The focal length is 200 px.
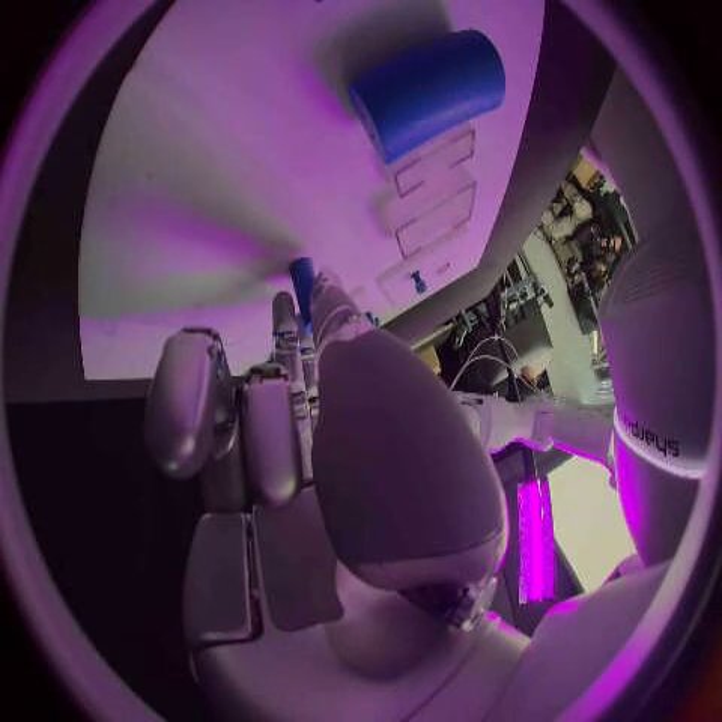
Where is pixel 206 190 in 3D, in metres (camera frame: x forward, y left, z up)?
(0.064, 0.067, 0.062)

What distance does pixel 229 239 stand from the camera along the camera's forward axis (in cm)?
9.3

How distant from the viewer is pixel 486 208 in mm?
167

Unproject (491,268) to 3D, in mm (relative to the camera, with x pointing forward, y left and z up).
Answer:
(369, -299, 162)

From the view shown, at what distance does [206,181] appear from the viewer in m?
0.061

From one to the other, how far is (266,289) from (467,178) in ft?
0.525

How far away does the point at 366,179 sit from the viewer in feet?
0.340

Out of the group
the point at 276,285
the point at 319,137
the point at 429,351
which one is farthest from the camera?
the point at 429,351

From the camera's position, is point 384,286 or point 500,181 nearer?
point 500,181

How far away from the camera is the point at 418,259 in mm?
207

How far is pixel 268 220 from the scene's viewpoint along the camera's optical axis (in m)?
0.097

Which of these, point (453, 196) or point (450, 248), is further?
point (450, 248)

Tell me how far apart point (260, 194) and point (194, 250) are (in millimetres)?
44

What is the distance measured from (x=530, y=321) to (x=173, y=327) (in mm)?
1895

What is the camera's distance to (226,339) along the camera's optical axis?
0.570 ft

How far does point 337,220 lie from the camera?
12.4 cm

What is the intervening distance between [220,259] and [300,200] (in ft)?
0.180

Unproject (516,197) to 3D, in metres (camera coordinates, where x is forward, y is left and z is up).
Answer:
(0.164, -0.192, 0.155)

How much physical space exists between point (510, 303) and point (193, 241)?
1843 mm

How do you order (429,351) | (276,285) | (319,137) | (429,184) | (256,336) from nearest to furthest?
(319,137)
(429,184)
(276,285)
(256,336)
(429,351)

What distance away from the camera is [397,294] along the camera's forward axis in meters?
0.272
